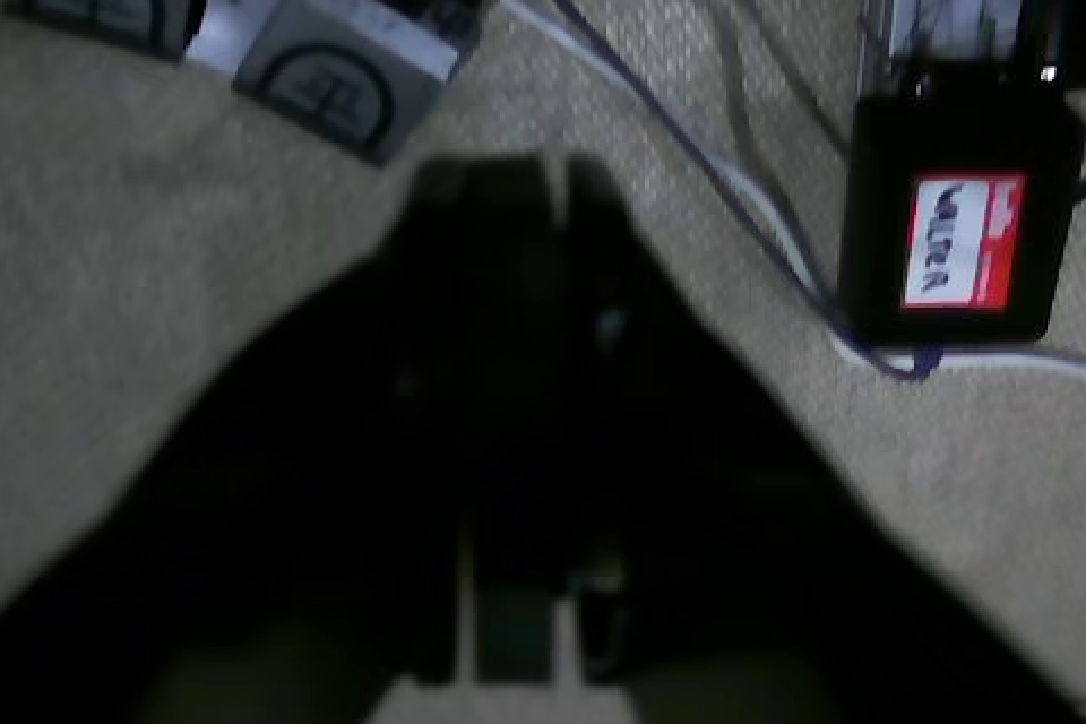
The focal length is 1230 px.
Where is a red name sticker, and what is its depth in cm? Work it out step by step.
Location: (960, 247)
Edge pixels: (956, 307), (972, 175)
Size in pixels = √((972 - 956)² + (307 - 175)²) = 133 px
True size ≈ 6.7 cm
Distance from the camera = focal length · true size / size in pixels = 1230 · 6.7 / 133 = 62.0 cm
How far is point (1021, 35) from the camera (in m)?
0.569
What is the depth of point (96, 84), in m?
0.641
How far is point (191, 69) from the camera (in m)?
0.635
